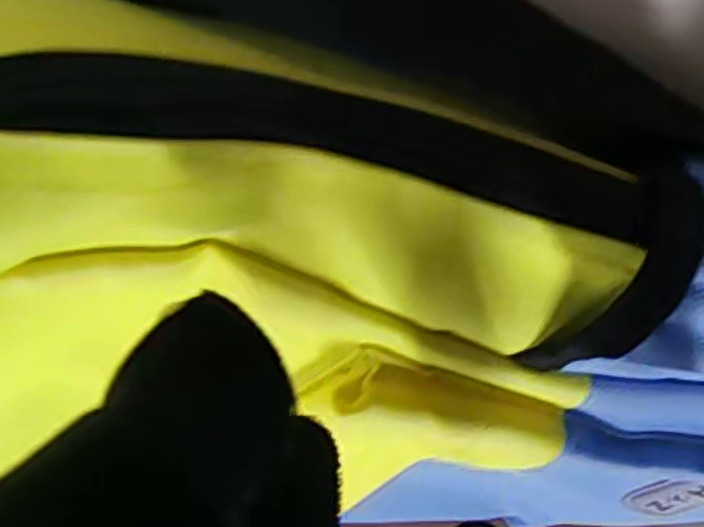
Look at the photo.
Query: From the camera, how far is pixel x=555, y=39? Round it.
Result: 16 cm.
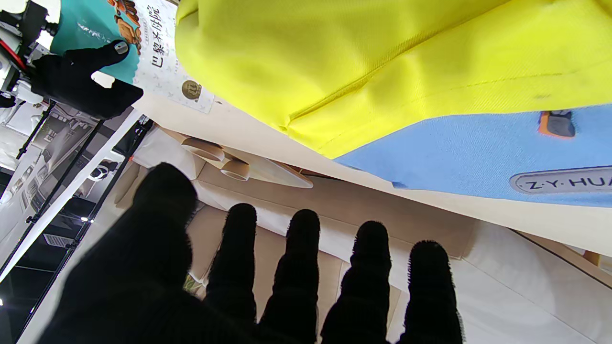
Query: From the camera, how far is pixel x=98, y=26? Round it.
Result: 34 cm.
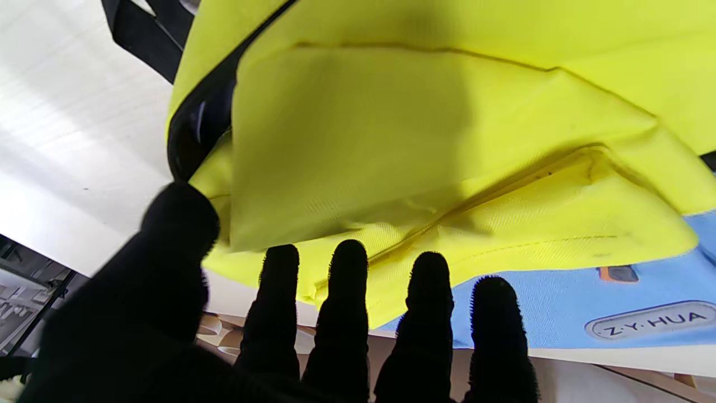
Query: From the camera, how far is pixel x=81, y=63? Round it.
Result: 21 cm.
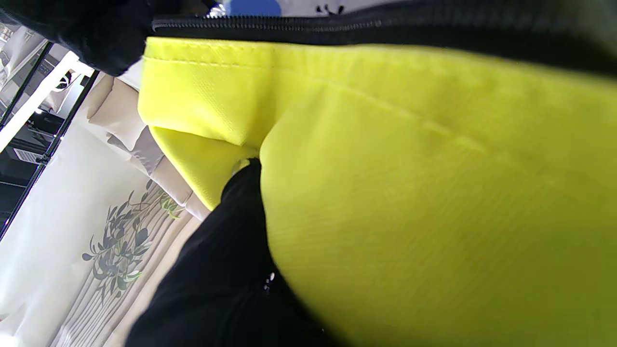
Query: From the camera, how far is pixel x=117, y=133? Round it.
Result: 89 cm.
